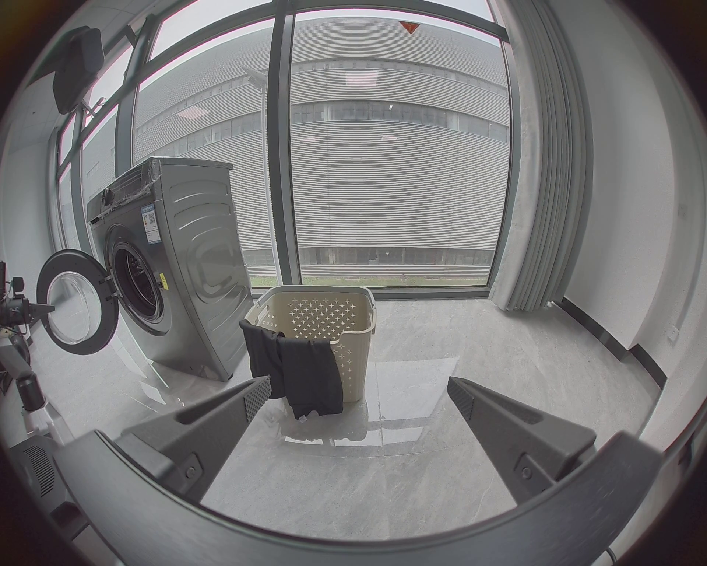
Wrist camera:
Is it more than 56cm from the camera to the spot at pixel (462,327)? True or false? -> True.
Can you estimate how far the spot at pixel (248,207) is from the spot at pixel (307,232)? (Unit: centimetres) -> 41.7cm.
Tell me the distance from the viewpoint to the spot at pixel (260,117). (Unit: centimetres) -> 81.8cm.
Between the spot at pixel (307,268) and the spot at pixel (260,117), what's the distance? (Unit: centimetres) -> 99.7cm.
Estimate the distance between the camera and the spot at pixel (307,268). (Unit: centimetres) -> 127.7cm.
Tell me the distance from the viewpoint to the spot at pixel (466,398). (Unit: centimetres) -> 7.8cm.
